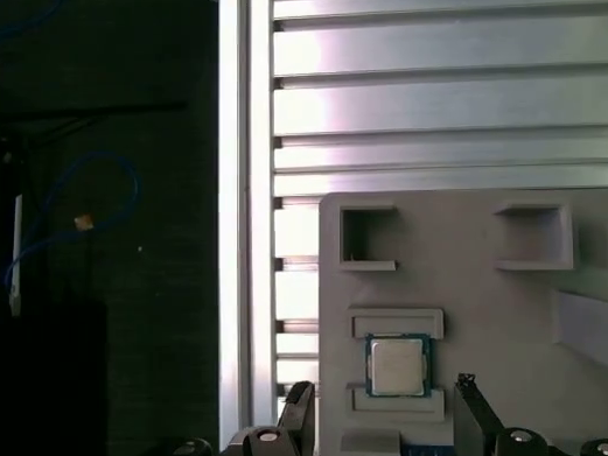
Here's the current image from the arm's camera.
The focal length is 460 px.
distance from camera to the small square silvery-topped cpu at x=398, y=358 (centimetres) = 27
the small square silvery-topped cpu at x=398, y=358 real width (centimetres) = 4
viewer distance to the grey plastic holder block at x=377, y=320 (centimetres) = 28
